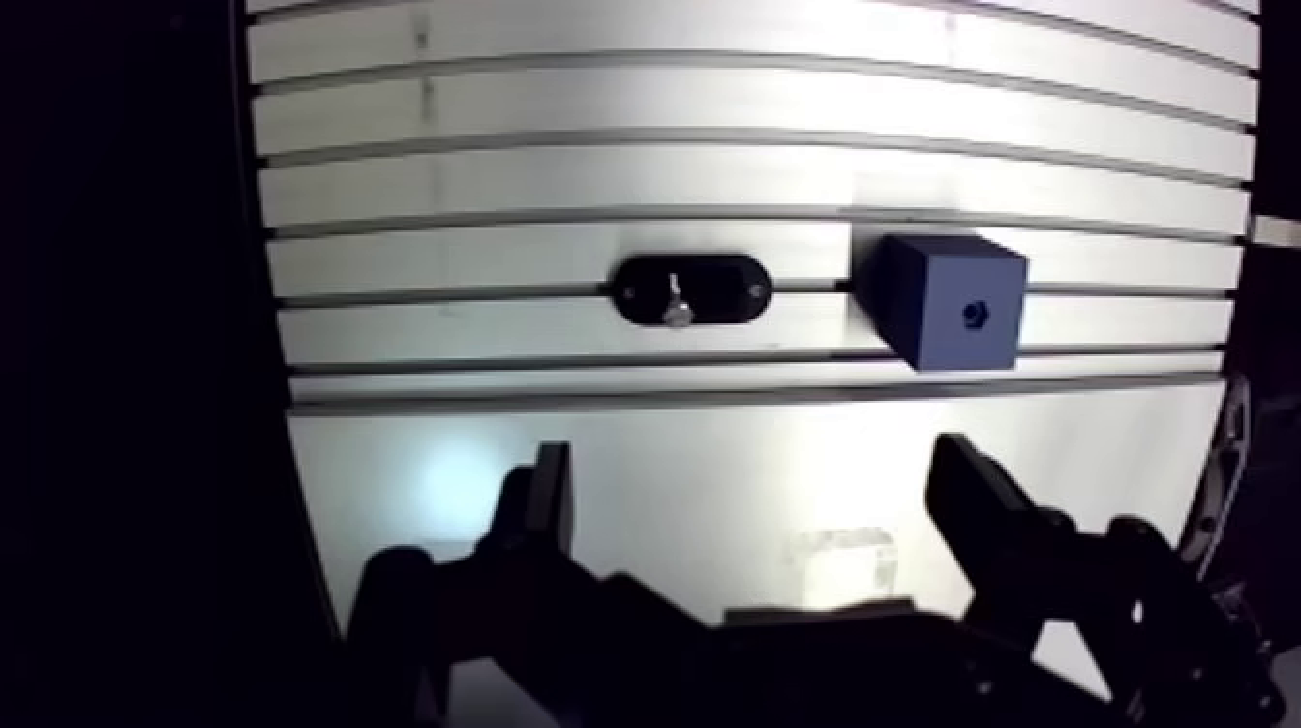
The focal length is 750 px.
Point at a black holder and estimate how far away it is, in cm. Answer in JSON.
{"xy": [736, 291], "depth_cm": 47.3}
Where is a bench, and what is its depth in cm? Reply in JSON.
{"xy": [775, 119], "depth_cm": 44.7}
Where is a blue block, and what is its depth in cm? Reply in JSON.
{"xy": [924, 291], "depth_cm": 42.2}
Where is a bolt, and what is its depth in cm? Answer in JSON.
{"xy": [678, 301], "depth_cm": 44.5}
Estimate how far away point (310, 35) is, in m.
0.41
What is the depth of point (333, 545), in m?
0.53
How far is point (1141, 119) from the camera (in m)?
0.45
